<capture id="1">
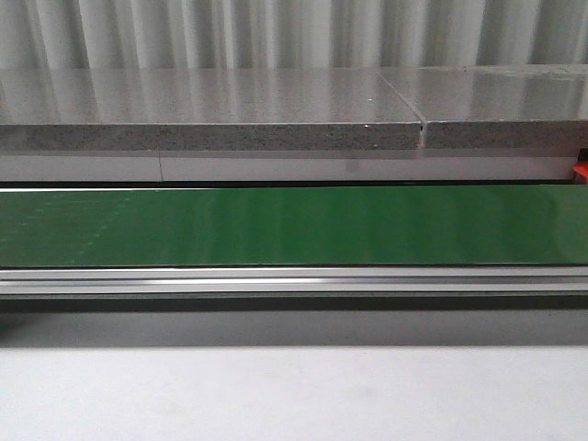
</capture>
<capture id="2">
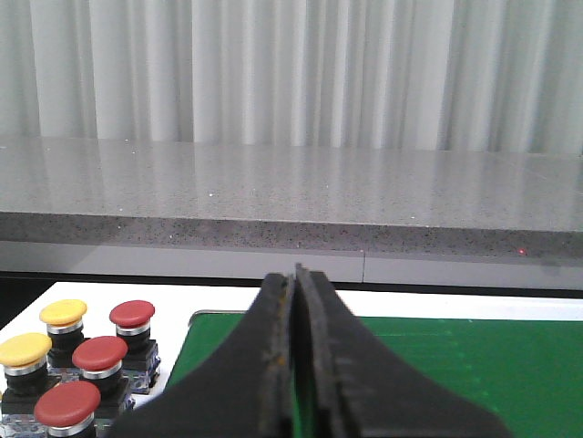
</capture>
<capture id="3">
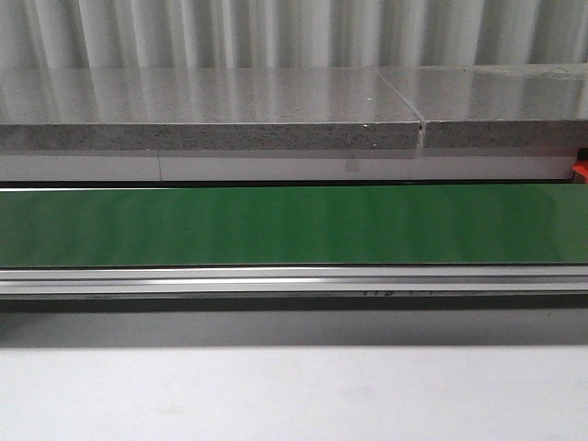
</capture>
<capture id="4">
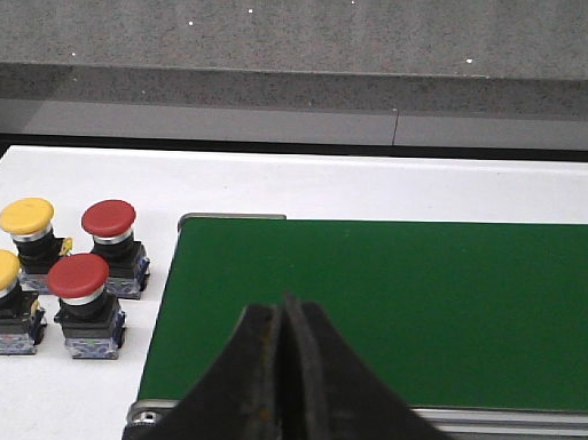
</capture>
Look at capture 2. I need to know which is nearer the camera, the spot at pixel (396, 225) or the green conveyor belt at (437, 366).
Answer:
green conveyor belt at (437, 366)
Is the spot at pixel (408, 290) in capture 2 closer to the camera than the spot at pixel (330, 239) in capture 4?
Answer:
No
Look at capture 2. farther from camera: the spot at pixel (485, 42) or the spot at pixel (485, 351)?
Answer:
spot at pixel (485, 42)
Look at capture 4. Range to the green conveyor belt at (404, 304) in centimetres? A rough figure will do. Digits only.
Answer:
35
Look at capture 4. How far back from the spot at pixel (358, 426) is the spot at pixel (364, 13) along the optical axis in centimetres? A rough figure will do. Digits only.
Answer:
58
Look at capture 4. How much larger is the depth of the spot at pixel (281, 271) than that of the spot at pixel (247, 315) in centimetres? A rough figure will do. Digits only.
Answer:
27
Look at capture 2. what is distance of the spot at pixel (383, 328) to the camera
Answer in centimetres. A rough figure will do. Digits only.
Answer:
39
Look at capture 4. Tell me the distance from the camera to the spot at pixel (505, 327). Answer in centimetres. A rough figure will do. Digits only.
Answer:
34
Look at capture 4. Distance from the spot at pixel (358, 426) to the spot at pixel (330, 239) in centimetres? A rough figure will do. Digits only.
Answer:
33
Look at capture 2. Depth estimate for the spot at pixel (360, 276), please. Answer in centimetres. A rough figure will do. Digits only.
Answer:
60
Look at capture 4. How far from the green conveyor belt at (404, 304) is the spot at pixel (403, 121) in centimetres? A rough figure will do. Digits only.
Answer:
27
